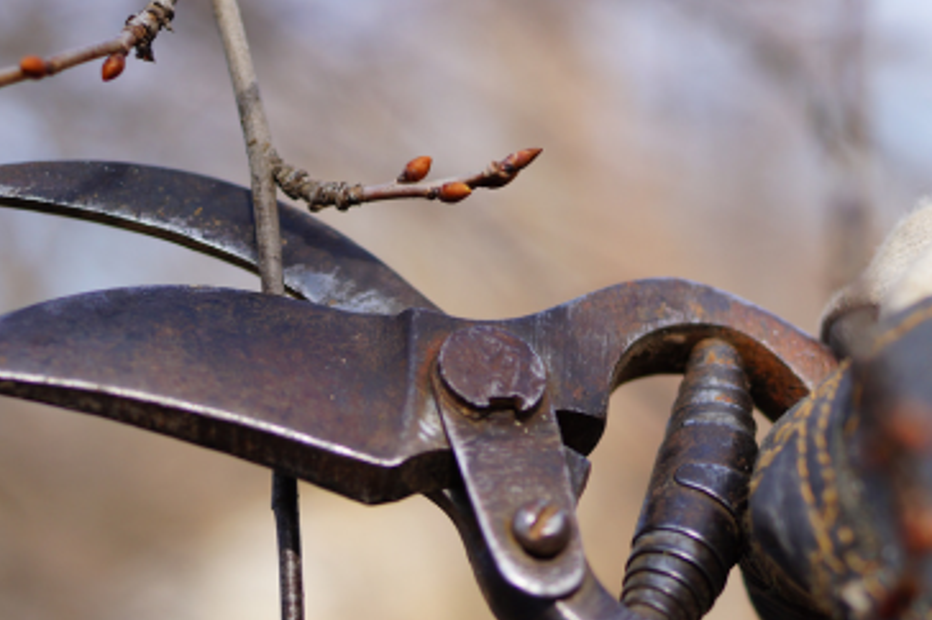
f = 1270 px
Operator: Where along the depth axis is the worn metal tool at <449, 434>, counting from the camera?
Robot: approx. 17.2 centimeters
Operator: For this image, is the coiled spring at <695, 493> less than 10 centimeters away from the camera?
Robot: no
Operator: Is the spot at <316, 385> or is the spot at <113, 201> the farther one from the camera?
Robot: the spot at <113, 201>
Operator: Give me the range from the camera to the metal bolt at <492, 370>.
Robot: approx. 17.8 centimeters
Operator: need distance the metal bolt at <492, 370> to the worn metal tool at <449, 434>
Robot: approx. 1.2 centimeters
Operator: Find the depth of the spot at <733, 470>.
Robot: approx. 18.2 centimeters
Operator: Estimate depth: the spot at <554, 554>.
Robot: approx. 16.2 centimeters
